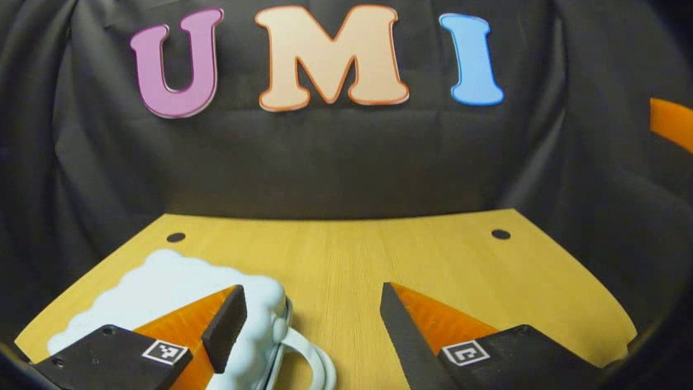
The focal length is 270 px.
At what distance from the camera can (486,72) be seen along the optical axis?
559 millimetres

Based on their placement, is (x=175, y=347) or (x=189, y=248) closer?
(x=175, y=347)

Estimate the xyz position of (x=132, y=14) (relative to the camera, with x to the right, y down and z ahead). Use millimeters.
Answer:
(-595, -581, 383)

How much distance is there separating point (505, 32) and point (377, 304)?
84.1cm

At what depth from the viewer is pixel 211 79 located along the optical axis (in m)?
0.503

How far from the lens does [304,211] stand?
2.249ft

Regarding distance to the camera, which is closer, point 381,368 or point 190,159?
point 381,368

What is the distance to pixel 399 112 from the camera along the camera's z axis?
1.926 feet

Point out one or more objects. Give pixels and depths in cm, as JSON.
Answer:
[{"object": "wooden table", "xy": [367, 262], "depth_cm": 49.0}]

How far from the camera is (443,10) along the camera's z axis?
1.600 ft

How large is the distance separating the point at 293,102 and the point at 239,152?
19.2 cm

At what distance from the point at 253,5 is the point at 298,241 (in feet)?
2.115

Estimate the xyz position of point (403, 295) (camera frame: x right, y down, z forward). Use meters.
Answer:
(0.032, 0.061, 0.131)

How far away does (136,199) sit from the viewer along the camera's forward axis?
63.0 cm

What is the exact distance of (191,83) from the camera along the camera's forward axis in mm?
503

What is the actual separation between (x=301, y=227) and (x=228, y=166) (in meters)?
0.252

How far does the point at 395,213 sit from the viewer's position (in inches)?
28.03

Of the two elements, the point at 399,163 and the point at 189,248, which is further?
the point at 399,163
